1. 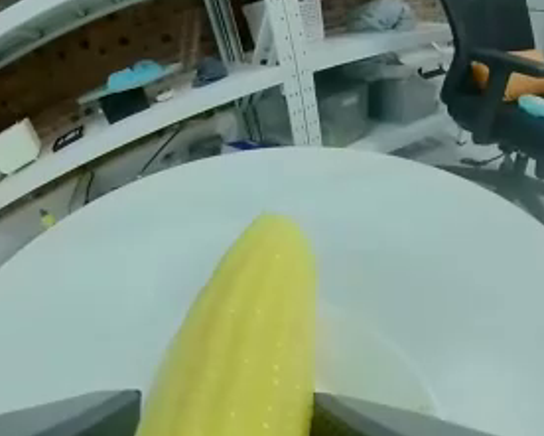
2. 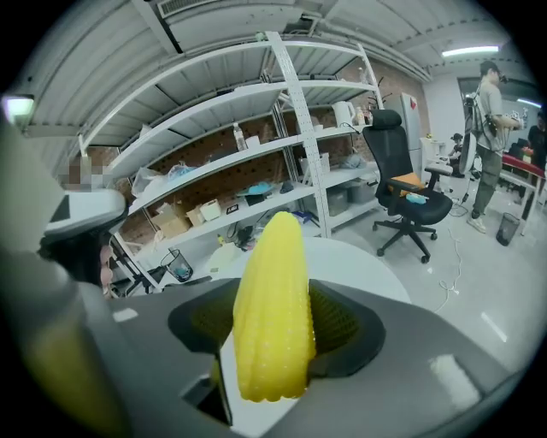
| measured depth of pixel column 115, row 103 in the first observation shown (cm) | 79.1 |
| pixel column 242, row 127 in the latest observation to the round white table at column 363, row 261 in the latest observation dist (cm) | 158.2 |
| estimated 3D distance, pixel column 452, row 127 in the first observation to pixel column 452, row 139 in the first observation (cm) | 16.9 |
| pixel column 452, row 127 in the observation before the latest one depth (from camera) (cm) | 136.7 |
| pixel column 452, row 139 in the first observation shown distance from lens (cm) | 151.0 |
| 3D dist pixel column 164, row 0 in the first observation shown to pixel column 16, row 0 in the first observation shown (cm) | 77.8 |
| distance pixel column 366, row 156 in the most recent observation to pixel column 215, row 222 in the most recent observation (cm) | 225.0 |
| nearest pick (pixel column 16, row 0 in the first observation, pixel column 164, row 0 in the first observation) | pixel column 16, row 0 in the first observation |
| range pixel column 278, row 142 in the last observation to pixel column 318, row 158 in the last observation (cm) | 34.4 |
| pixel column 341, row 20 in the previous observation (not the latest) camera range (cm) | 151.9 |
